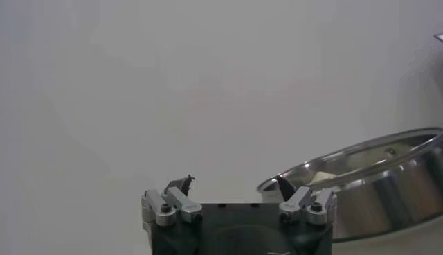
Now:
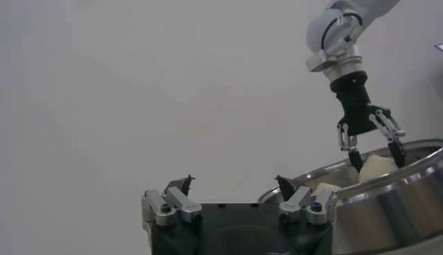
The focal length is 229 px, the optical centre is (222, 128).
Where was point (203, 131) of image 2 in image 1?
[202, 121]
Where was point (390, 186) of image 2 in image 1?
[386, 172]
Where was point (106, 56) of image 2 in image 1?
[105, 46]
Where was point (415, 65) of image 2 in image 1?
[415, 55]
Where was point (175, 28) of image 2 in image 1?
[174, 17]
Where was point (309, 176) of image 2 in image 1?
[307, 165]
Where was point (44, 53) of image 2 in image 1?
[42, 43]
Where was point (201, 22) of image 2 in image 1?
[200, 11]
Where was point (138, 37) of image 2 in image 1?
[136, 27]
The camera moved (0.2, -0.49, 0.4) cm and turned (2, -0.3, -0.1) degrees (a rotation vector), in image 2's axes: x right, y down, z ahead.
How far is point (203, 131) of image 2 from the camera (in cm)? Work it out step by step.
Same point in image 1: (202, 121)
Lens distortion: small
Corrected for the turn = (202, 121) rotated by (-2, 0.3, 0.1) degrees = (203, 129)
Shift in y = 129 - 131 = -2 px, too small to triangulate
Depth ~ 67.2 cm
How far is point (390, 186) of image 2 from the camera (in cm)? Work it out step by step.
Same point in image 1: (386, 172)
Lens distortion: small
Corrected for the turn = (386, 172) rotated by (-2, 0.3, 0.1) degrees = (389, 181)
Shift in y = 181 - 186 = -5 px, too small to triangulate
Depth ~ 25.4 cm
